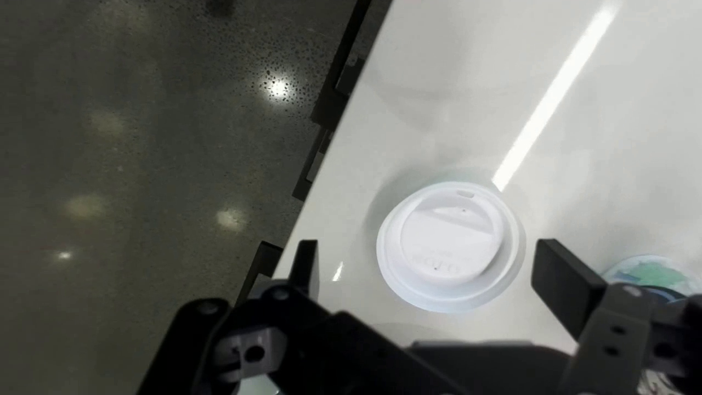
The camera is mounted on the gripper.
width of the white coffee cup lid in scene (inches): 4
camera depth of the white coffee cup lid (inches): 11
